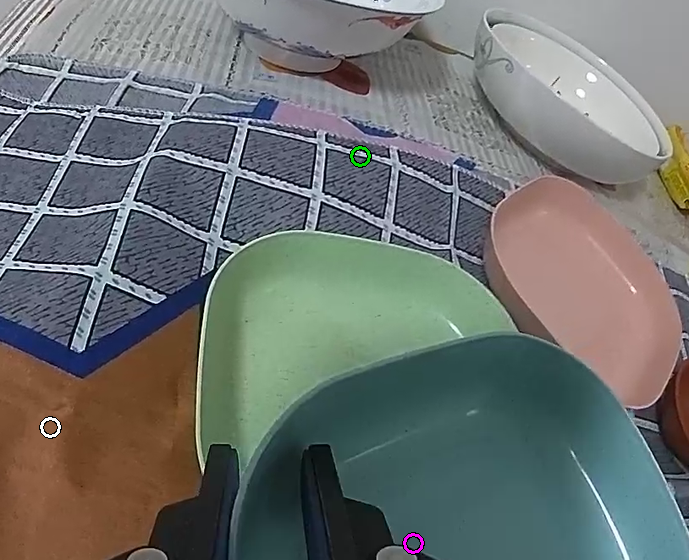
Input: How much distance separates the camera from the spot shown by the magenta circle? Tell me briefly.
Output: Close to 13.5 centimetres.
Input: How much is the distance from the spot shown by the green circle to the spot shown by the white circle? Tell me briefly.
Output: Looks like 20.8 centimetres.
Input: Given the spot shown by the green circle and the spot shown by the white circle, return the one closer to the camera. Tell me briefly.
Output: It's the spot shown by the white circle.
